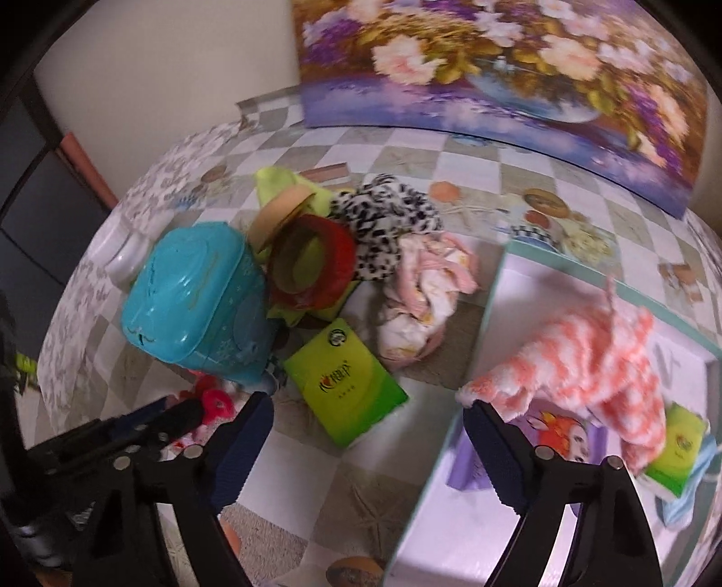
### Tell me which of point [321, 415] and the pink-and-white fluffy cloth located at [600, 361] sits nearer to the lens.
Pretty sure it's the pink-and-white fluffy cloth located at [600, 361].

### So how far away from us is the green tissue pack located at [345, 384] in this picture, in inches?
It's 5.8 inches away.

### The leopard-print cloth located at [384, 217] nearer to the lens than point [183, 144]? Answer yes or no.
yes

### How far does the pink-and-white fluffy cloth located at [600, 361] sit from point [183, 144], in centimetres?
Roughly 79.8 centimetres.

